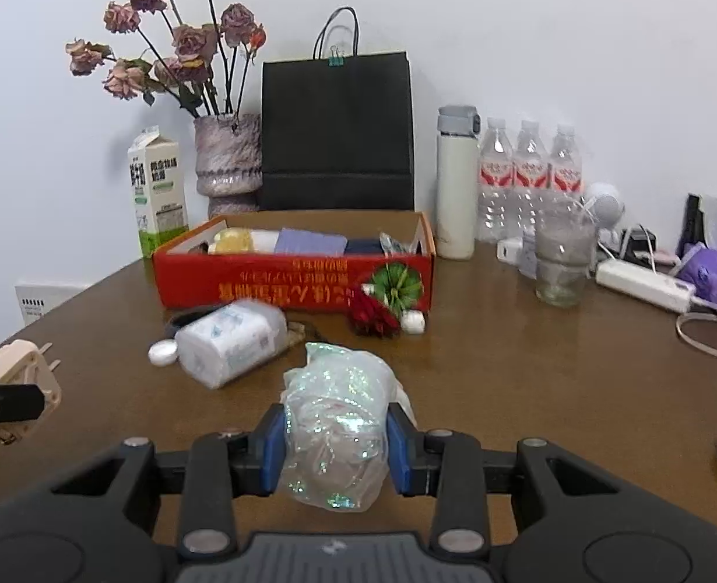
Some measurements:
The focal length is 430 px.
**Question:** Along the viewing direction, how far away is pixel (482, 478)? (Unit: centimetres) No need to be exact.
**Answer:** 7 cm

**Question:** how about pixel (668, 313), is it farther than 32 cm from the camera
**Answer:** Yes

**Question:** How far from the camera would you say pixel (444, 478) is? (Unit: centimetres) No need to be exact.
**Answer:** 8 cm

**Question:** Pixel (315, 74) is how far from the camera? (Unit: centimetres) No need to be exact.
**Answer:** 66 cm

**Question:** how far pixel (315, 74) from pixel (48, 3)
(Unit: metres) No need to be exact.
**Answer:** 0.86 m

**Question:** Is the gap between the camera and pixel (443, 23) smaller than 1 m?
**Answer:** Yes

